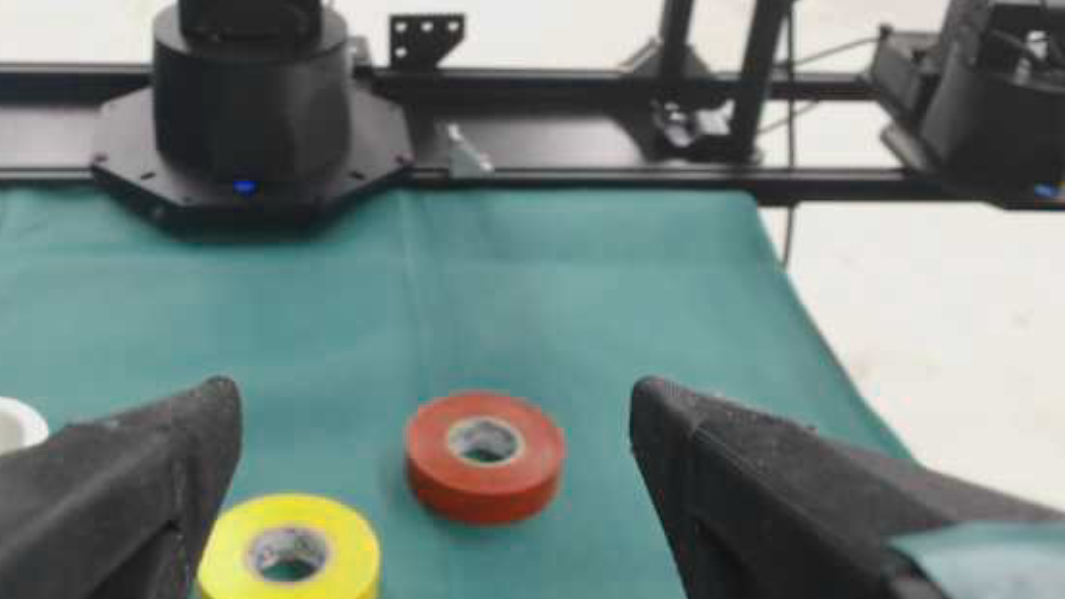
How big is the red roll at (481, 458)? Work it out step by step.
Real span ~ 7.3 cm
Edges: (407, 458), (563, 458)
Span in the image = 563 - 407 = 156 px
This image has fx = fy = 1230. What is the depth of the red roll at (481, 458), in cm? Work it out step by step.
Distance = focal length * real span / span in the image = 1230 * 7.3 / 156 = 57.6 cm
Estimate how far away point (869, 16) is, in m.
3.250
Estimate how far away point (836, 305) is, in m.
2.174
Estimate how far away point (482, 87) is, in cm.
96.2
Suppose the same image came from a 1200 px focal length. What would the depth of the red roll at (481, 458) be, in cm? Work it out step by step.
Distance = focal length * real span / span in the image = 1200 * 7.3 / 156 = 56.2 cm
